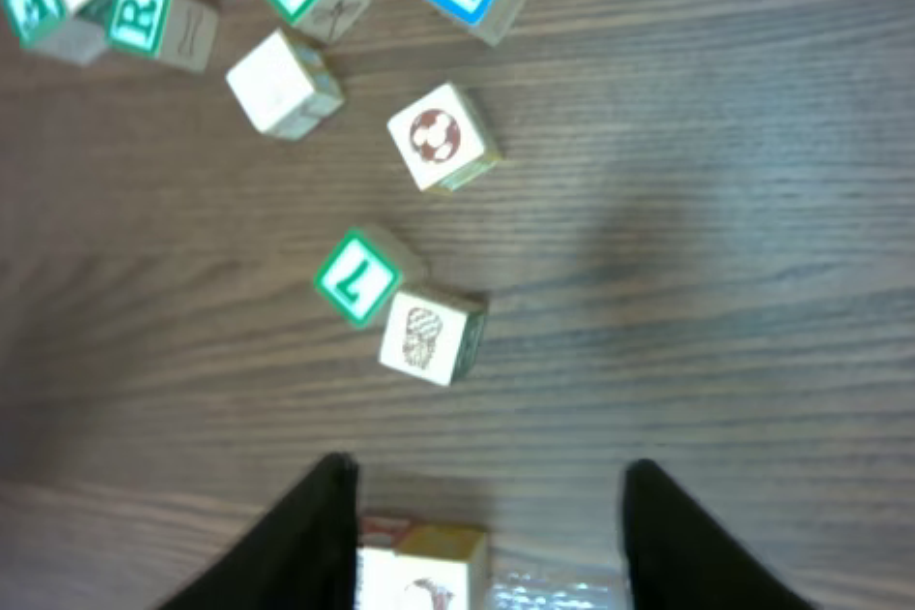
- the green-edged cube seen at column 374, row 264 lateral position vs fingertips: Left by 5.4 cm
- axial distance tip to the green-edged cube seen at column 374, row 264: 15.1 cm
